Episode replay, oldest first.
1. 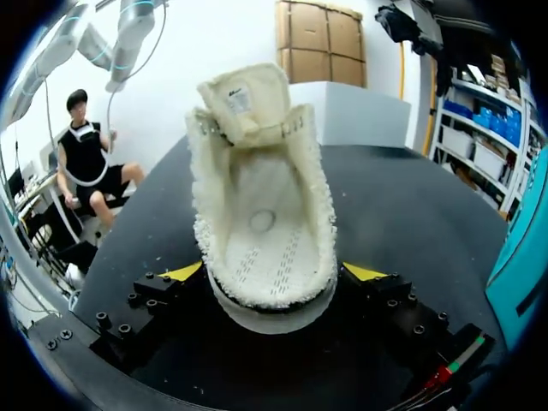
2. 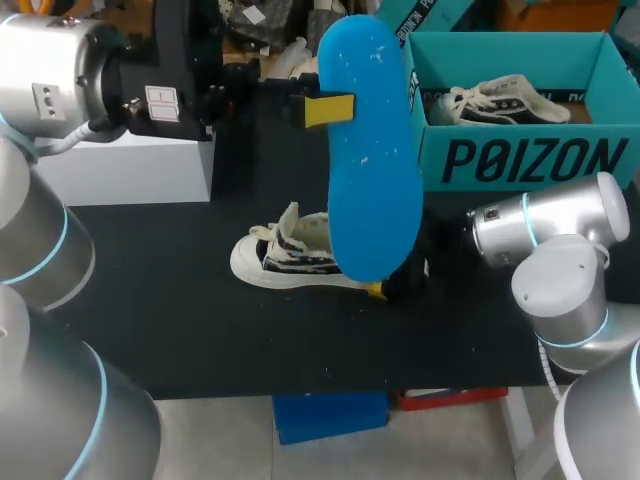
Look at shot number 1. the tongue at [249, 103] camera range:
6.5 inches
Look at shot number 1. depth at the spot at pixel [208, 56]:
40.0 inches
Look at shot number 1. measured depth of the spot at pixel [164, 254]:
5.1 inches
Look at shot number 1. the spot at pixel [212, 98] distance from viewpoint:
5.3 inches
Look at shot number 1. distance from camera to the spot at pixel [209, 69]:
42.8 inches
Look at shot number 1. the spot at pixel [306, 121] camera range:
4.7 inches
